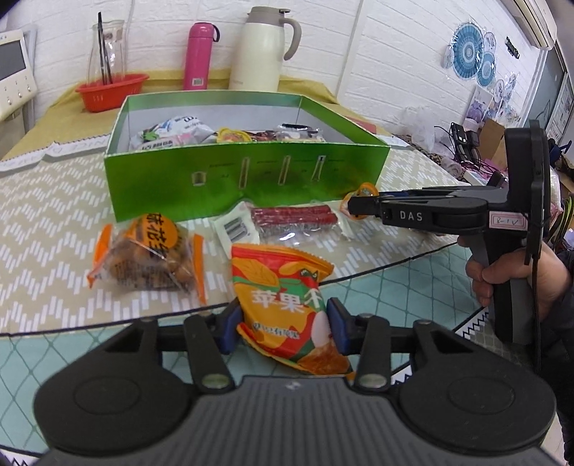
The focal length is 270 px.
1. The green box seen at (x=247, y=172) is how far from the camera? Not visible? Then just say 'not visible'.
Around 212 millimetres.
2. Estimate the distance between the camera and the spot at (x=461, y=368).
Around 57 millimetres.
